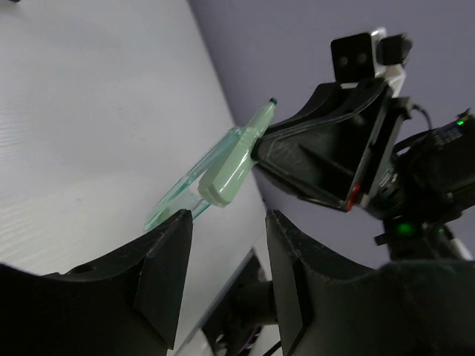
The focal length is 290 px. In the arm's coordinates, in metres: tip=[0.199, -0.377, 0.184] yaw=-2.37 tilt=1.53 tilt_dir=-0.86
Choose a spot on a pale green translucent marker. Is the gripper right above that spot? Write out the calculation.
Pale green translucent marker: at (213, 182)
Where the gripper would land: (40, 271)
Offset right in the image ≈ -0.007 m, after correcting for the viewing angle (in raw pixels, the point is right of the landing spot)
Offset up in the image ≈ 0.017 m
Image right, in the arm's axes = (cos(yaw), sin(yaw)) = (cos(-2.37), sin(-2.37)) = (-0.717, -0.697)
Image up, in the arm's axes = (-sin(yaw), cos(yaw)) = (0.697, -0.717)
Move = offset right * image right + offset up * image up = -0.007 * (-0.717, -0.697) + 0.017 * (0.697, -0.717) = (0.017, -0.007) m
Target = tip + move = (0.199, -0.377) + (0.017, -0.007) = (0.216, -0.384) m
Distance to move = sqrt(0.017^2 + (-0.007)^2) = 0.018 m
Lined up (within 0.02 m)? 0.018 < 0.02, so yes
